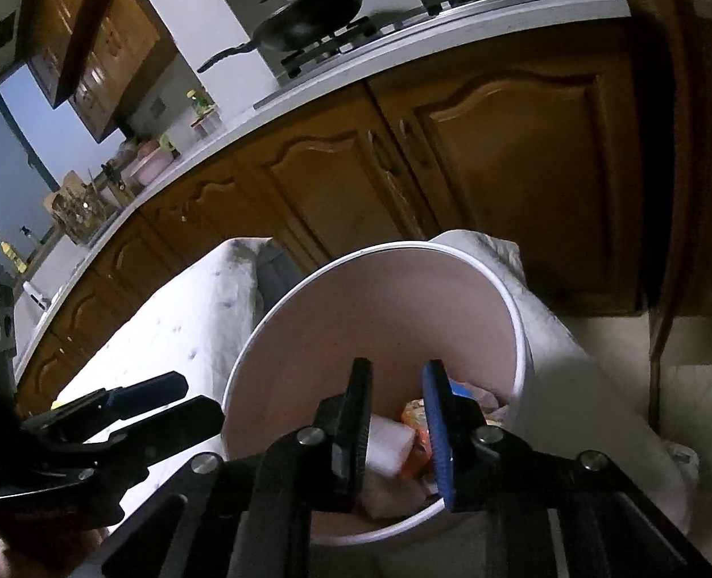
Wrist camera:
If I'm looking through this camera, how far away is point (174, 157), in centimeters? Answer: 181.9 centimeters.
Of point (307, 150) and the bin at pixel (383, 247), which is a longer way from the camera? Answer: Point (307, 150).
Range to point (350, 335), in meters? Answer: 0.304 meters.
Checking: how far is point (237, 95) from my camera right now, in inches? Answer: 41.8 inches.
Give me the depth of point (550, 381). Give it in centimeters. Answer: 33.9 centimeters.
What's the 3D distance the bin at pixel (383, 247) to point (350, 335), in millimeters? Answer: 88 millimeters.
